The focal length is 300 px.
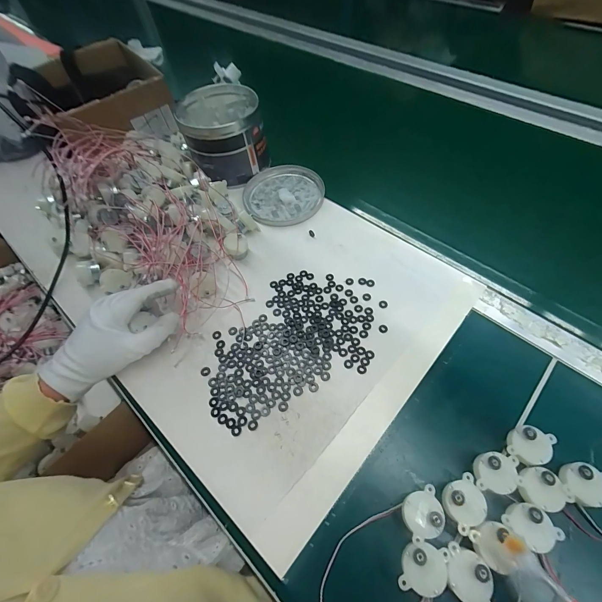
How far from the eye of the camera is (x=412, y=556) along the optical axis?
0.733ft

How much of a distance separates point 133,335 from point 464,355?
373 millimetres

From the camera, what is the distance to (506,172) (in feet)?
2.321

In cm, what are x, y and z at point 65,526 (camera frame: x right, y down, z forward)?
(-16.5, 16.0, 21.5)

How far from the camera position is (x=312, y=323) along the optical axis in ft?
1.200

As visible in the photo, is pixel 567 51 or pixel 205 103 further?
pixel 567 51

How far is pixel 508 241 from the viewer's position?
0.793 m

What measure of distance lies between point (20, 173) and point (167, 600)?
0.715 m

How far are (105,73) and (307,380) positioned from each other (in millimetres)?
720

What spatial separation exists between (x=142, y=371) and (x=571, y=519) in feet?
1.456

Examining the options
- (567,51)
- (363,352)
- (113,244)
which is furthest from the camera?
(567,51)

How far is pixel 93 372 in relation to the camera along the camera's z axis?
1.078 ft

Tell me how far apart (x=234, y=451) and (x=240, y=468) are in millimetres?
17

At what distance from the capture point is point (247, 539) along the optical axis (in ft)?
0.858

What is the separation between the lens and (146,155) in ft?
1.574

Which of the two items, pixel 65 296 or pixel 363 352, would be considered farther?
pixel 65 296

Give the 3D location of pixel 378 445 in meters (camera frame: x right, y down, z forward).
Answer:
(0.077, 0.144, 0.289)

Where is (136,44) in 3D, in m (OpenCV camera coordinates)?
(-0.389, -0.611, 0.745)

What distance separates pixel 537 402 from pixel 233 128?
1.658 feet

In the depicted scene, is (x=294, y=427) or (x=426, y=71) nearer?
(x=294, y=427)

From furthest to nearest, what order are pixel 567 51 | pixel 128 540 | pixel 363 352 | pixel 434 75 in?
pixel 567 51, pixel 434 75, pixel 363 352, pixel 128 540

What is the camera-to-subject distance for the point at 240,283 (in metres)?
0.405

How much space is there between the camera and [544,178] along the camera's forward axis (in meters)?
0.670
